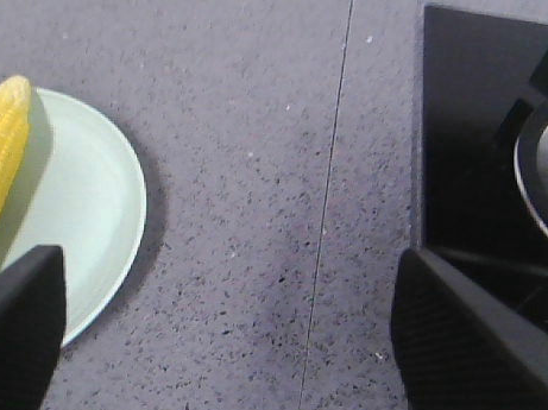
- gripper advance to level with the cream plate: 8.7 in
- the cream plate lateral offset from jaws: 3.7 in left
